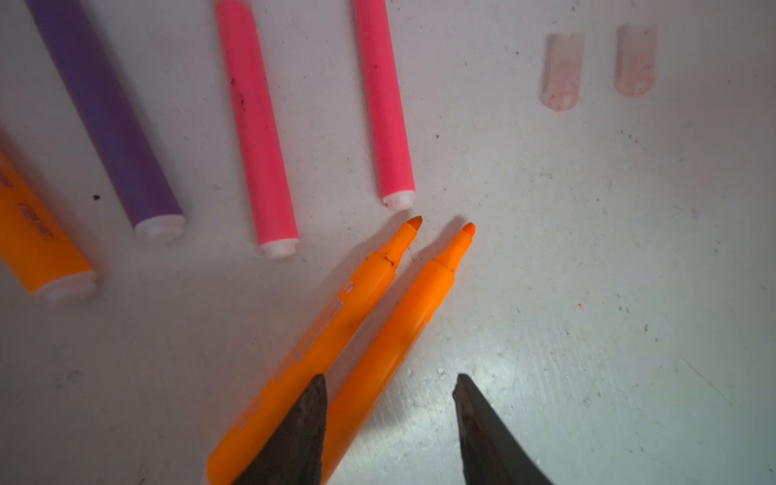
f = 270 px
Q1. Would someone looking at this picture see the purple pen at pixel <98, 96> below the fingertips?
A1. no

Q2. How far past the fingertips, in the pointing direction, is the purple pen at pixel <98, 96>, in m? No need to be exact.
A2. 0.05 m

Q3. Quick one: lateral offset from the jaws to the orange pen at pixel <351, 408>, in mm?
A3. left by 14 mm

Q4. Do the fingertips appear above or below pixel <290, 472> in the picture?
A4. above

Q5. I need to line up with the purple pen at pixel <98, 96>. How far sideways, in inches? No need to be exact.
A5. left by 4 in

